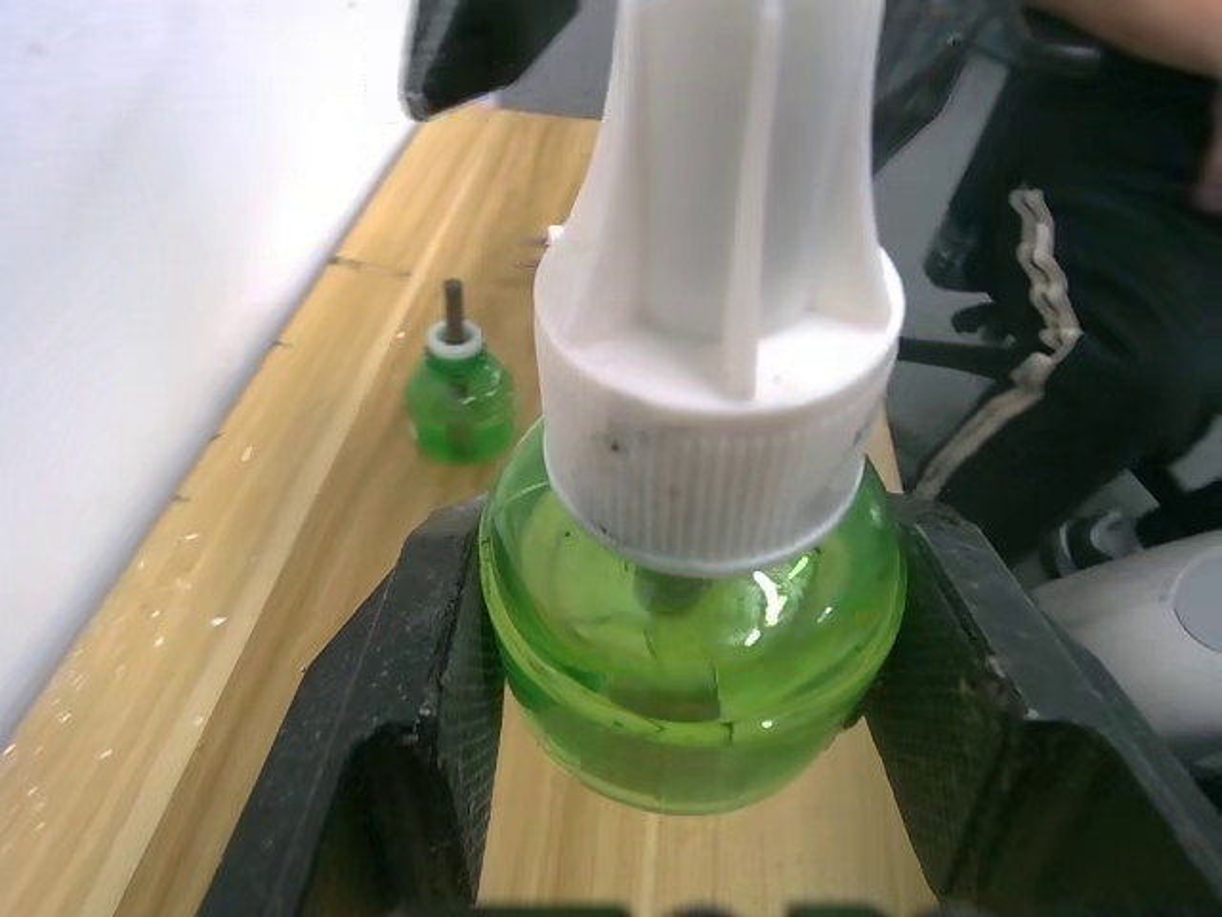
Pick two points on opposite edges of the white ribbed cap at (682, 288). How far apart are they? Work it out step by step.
Actual size ~ 2.8 cm
Edge pixels: (537, 288), (900, 288)
Apparent size = 900 - 537 = 363 px
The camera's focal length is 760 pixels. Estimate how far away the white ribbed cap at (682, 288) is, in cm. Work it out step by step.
Distance = focal length * actual size / apparent size = 760 * 2.8 / 363 = 5.9 cm
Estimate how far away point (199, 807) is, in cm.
22.2
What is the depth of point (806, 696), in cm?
6.7
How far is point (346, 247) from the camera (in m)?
0.419
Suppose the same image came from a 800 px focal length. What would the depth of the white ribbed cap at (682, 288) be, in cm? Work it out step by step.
Distance = focal length * actual size / apparent size = 800 * 2.8 / 363 = 6.2 cm
